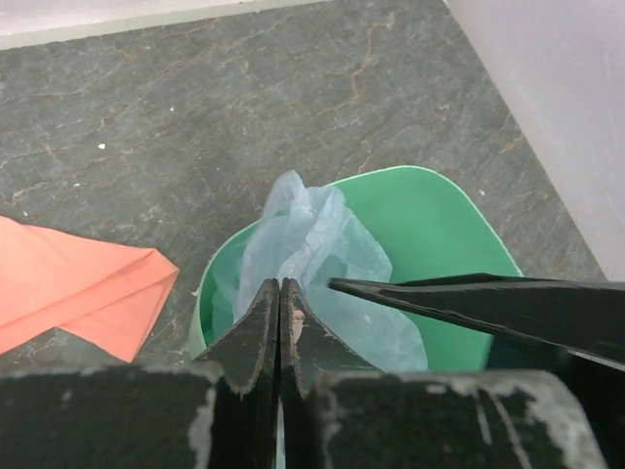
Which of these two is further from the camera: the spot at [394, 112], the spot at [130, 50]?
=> The spot at [394, 112]
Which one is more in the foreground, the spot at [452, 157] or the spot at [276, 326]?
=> The spot at [276, 326]
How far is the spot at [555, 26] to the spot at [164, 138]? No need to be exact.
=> Approximately 614 mm
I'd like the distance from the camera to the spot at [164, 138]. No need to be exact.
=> Approximately 503 mm
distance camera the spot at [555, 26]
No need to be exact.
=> Approximately 672 mm
